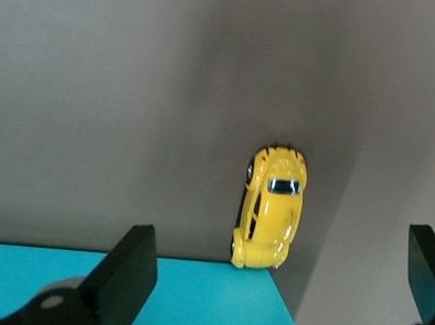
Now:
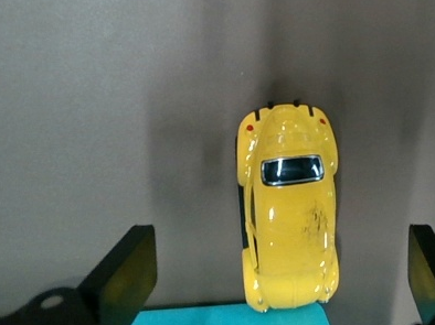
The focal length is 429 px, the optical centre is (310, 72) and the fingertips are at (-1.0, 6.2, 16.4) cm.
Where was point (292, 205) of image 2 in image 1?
[279, 205]
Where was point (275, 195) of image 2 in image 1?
[271, 198]
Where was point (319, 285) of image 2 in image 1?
[276, 256]
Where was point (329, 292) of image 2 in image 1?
[280, 261]
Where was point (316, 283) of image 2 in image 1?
[274, 254]
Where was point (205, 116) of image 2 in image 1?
[236, 144]
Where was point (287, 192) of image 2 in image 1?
[279, 197]
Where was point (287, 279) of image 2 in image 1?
[262, 249]
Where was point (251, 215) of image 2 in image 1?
[254, 207]
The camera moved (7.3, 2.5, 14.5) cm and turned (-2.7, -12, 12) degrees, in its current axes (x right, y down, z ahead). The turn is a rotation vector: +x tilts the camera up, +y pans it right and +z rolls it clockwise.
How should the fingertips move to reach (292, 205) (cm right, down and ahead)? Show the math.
Same point in image 1: (279, 205)
Lens distortion: small
Corrected for the turn = (279, 205) rotated by (2.7, 12, -12) degrees = (395, 179)
Parallax in x = 395 - 292 = 103 px
Pixels from centre = 395 - 310 = 85 px
Depth = (focal length · move right - pixels from centre · move ahead) / parallax = (429 · 7.3 - 85 · 14.5) / 103 = (3131.7 - 1232.5) / 103 = 1899.2 / 103 = 18.4 cm
Right of the camera = (x - centre x) · depth / focal length = (292 - 310) · 18.4 / 429 = -0.8 cm
Down from the camera = (y - centre y) · depth / focal length = (205 - 72) · 18.4 / 429 = 5.7 cm
From the fingertips = (right, down, depth) - fingertips = (-0.8, 5.7, 18.4) - (-1.0, 6.2, 16.4) = (0.2, -0.5, 2.0) cm
If I closed now, would that point be between the fingertips? no
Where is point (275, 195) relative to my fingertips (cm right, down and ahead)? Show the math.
Same point in image 1: (271, 198)
Lens distortion: small
Corrected for the turn = (271, 198) rotated by (2.7, 12, -12) degrees = (385, 173)
Parallax in x = 385 - 275 = 110 px
Pixels from centre = 385 - 310 = 75 px
Depth = (focal length · move right - pixels from centre · move ahead) / parallax = (429 · 7.3 - 75 · 14.5) / 110 = (3131.7 - 1087.5) / 110 = 2044.2 / 110 = 18.6 cm
Right of the camera = (x - centre x) · depth / focal length = (275 - 310) · 18.6 / 429 = -1.5 cm
Down from the camera = (y - centre y) · depth / focal length = (195 - 72) · 18.6 / 429 = 5.3 cm
From the fingertips = (right, down, depth) - fingertips = (-1.5, 5.3, 18.6) - (-1.0, 6.2, 16.4) = (-0.5, -0.9, 2.2) cm
If I closed now, would that point be between the fingertips? no
